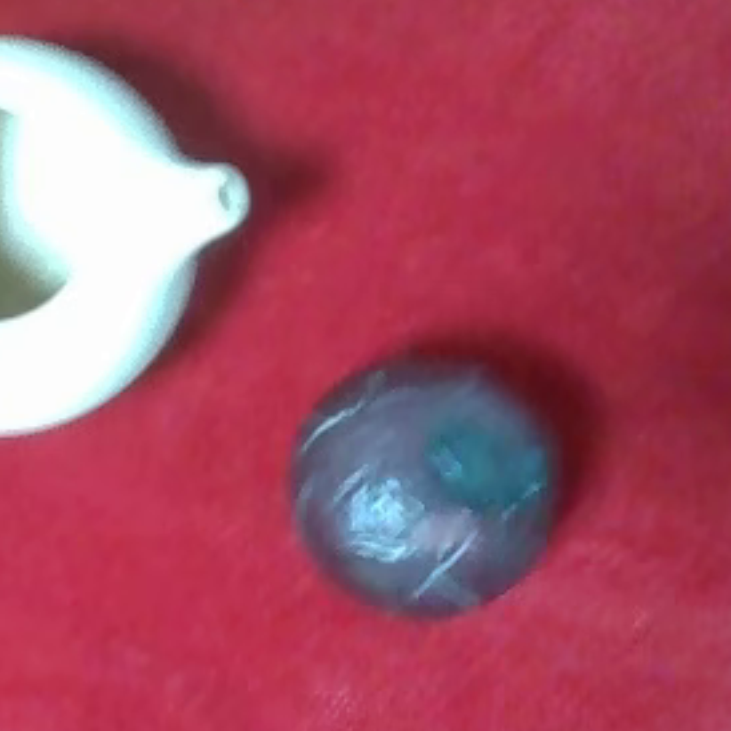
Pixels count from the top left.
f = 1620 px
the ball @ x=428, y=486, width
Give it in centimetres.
About 6 cm.
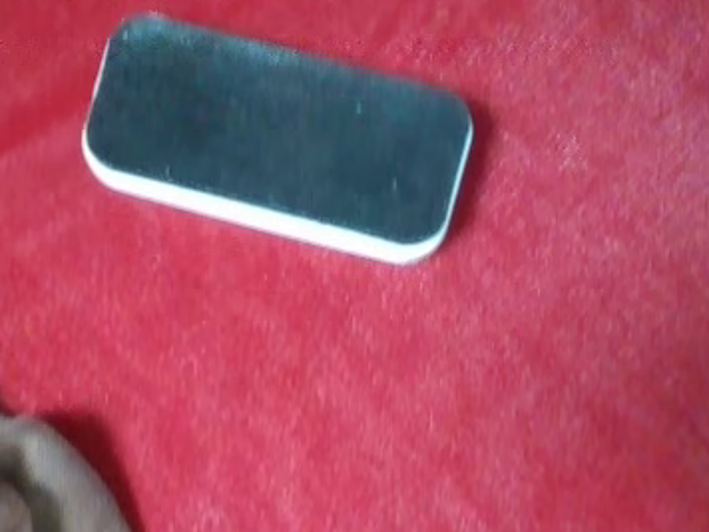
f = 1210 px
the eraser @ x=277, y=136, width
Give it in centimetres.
About 6 cm.
